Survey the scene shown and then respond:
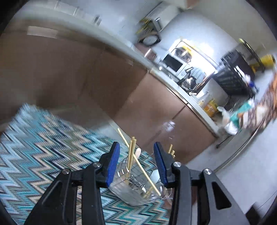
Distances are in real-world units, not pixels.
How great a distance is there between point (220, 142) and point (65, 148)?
1.017 metres

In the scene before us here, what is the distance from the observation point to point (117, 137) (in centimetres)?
112.8

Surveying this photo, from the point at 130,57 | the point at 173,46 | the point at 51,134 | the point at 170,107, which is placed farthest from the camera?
the point at 173,46

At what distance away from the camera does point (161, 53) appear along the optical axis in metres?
1.280

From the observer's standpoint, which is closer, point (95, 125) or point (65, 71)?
point (65, 71)

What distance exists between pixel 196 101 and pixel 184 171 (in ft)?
4.611

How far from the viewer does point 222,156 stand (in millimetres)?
583

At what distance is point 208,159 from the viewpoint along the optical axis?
672mm

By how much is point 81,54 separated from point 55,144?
0.316 metres

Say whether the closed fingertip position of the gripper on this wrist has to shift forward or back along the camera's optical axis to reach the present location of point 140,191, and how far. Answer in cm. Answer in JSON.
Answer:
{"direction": "forward", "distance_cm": 6.5}

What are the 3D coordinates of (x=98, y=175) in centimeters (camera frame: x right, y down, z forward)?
(-2.9, 4.5, 6.8)

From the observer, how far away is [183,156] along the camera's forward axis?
0.933 metres

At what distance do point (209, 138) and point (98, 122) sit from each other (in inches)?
40.33

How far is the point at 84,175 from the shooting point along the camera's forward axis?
63 mm

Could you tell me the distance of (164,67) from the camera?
0.956m

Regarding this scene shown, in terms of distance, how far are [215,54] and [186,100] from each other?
1.038 m

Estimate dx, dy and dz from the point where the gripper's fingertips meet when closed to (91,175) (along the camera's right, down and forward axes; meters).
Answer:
(-0.033, 0.008, -0.067)

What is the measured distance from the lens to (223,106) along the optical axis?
1.093 m

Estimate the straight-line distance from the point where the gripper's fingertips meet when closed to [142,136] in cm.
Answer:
94.5

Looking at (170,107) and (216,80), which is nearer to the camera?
(170,107)

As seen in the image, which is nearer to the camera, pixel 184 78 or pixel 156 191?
pixel 156 191

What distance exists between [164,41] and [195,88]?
0.810m

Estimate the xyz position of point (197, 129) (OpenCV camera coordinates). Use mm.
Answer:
(536, 111, 831)

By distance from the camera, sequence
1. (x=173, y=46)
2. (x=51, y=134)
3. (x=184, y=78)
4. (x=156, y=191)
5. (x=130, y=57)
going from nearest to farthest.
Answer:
1. (x=156, y=191)
2. (x=51, y=134)
3. (x=130, y=57)
4. (x=184, y=78)
5. (x=173, y=46)

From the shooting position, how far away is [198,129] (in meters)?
0.830

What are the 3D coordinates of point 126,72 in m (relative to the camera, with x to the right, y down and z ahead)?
(-0.069, -0.286, 0.651)

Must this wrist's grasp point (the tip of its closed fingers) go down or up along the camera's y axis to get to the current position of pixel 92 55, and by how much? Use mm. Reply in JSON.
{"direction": "up", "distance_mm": 275}
